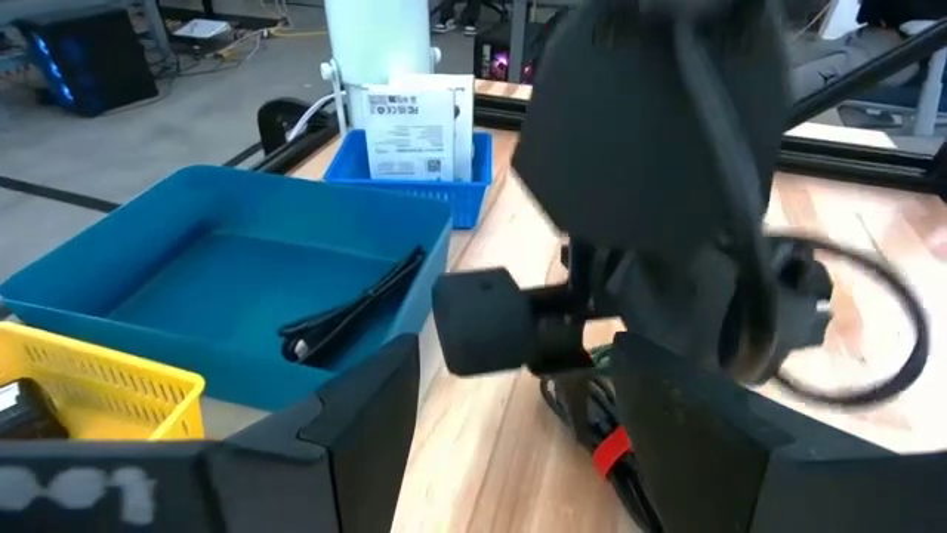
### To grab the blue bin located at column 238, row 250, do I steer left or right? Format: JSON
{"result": "left"}

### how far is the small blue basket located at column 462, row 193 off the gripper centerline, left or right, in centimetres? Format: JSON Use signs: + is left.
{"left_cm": 2.4}

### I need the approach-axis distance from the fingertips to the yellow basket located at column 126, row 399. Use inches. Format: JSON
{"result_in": 5.7}

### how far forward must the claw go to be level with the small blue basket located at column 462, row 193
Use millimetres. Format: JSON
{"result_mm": 341}

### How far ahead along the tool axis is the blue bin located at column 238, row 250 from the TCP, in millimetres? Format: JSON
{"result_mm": 317}

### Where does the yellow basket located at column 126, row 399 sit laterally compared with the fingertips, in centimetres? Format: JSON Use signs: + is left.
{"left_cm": 22.1}

